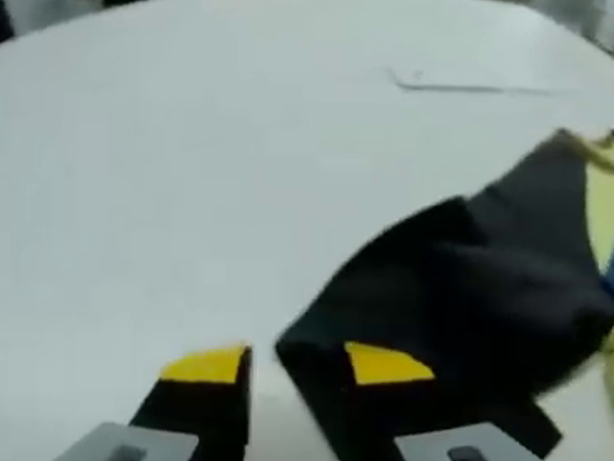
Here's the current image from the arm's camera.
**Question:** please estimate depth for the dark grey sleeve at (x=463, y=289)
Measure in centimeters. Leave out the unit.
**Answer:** 15

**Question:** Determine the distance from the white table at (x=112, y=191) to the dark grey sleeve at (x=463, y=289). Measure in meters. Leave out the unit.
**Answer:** 0.23

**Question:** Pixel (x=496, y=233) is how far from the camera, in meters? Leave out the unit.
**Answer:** 0.20

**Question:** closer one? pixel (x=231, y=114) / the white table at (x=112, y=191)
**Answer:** white table at (x=112, y=191)

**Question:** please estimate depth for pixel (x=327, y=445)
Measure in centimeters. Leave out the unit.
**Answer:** 13

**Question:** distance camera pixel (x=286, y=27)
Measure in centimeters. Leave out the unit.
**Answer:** 46

